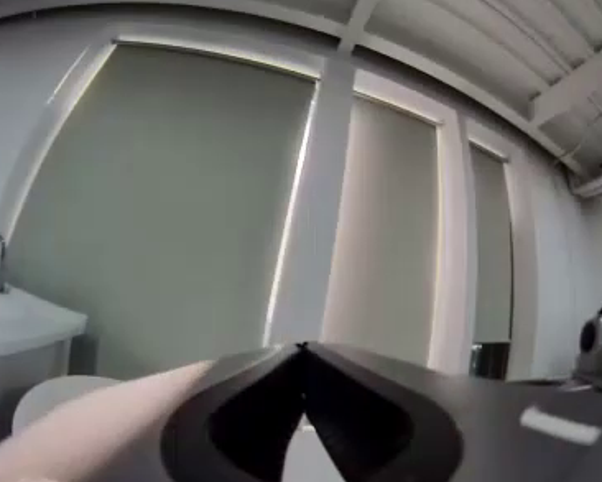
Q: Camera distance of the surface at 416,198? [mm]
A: 1479 mm
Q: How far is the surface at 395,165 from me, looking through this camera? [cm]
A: 148.2 cm
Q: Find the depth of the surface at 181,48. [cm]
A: 128.8 cm
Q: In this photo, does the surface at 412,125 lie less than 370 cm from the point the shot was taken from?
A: yes
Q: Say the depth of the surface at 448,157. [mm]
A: 1543 mm
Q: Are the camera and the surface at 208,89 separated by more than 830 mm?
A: yes
